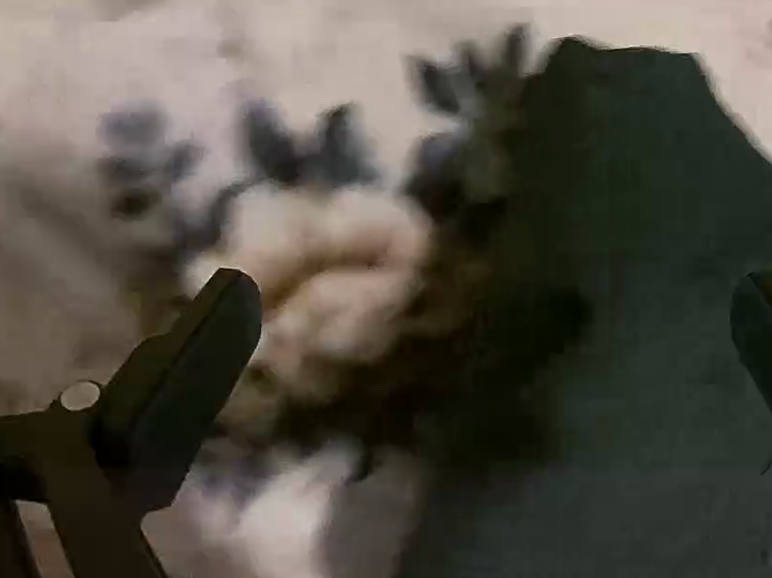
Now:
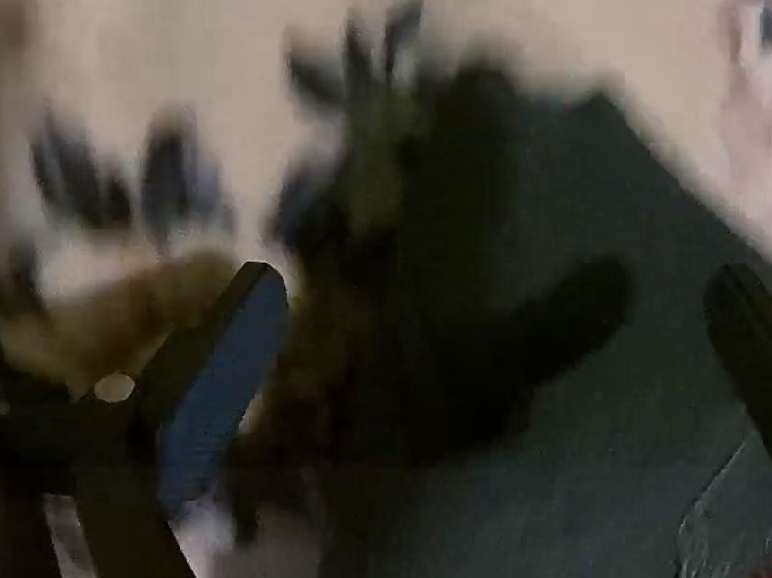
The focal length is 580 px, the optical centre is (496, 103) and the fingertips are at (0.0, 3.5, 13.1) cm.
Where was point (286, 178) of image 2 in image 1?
[420, 156]
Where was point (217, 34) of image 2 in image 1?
[371, 55]
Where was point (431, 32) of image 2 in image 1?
[525, 50]
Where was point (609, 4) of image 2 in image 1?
[667, 22]
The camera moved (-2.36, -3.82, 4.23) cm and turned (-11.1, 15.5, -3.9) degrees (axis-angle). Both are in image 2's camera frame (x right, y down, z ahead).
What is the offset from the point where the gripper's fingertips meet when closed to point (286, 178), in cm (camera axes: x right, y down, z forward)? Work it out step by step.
In image 1: (420, 156)
Lens distortion: small
Corrected for the turn = (420, 156) rotated by (11.1, -15.5, 3.9) degrees = (250, 31)
Shift in y = 31 - 178 = -147 px
Pixels from centre = 31 - 103 = -72 px
Depth = (focal length · move down - pixels from centre · move ahead) / shift = (580 · (-3.82) - (-72) · 4.23) / (-147) = (-2215.6 - (-304.56)) / (-147) = -1911.04 / (-147) = 13.0 cm
Right of the camera ≈ -5.0 cm
Down from the camera ≈ 1.8 cm
Offset = (right, down, depth) - fingertips = (-5.0, 1.8, 13.0) - (0.0, 3.5, 13.1) = (-5.0, -1.7, -0.1) cm
Between the fingers? maybe
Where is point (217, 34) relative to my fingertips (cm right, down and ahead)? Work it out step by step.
In image 1: (371, 55)
Lens distortion: large, but it mostly cancels out here
Corrected for the turn = (371, 55) rotated by (11.1, -15.5, 3.9) degrees = (191, -89)
Shift in y = -89 - 34 = -123 px
Pixels from centre = -89 - 103 = -192 px
Depth = (focal length · move down - pixels from centre · move ahead) / shift = (580 · (-3.82) - (-192) · 4.23) / (-123) = (-2215.6 - (-812.16)) / (-123) = -1403.44 / (-123) = 11.4 cm
Right of the camera ≈ -6.0 cm
Down from the camera ≈ -1.5 cm
Offset = (right, down, depth) - fingertips = (-6.0, -1.5, 11.4) - (0.0, 3.5, 13.1) = (-6.0, -5.0, -1.7) cm
Between the fingers? no
